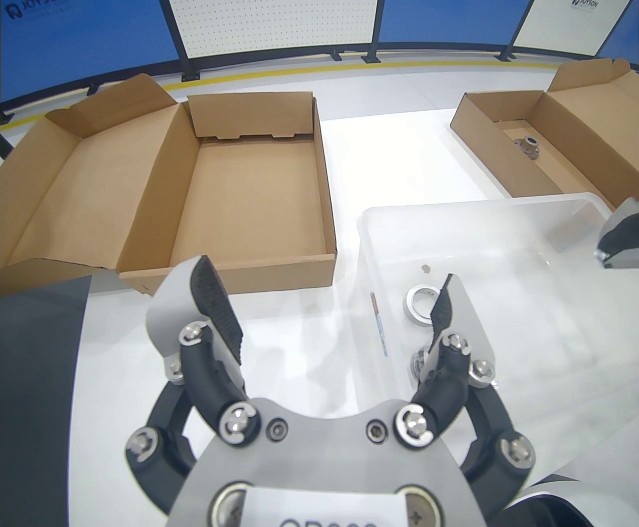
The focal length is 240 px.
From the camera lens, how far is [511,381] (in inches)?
9.43

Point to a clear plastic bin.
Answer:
(498, 215)

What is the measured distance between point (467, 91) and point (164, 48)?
1819mm

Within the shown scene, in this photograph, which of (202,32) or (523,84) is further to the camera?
(523,84)

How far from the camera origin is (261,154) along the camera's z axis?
1.316 ft

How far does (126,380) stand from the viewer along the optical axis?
236mm

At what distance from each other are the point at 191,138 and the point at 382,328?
0.418m

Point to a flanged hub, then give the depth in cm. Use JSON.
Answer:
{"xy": [528, 145], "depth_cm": 39.8}

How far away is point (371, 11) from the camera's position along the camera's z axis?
1.354 meters

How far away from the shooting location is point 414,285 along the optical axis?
0.289 m

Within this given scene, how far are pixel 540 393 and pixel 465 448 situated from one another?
0.108 metres

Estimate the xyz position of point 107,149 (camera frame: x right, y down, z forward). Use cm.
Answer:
(-30.5, -17.2, 33.5)

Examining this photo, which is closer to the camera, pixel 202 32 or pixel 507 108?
pixel 507 108

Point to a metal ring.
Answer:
[422, 304]

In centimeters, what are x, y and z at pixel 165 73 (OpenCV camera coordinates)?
(-86.7, -113.6, 132.9)

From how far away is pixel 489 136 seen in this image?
1.225 feet

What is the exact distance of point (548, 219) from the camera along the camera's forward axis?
283 mm

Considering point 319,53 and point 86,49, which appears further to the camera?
point 319,53

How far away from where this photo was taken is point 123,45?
1.144 meters

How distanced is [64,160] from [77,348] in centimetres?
30.0
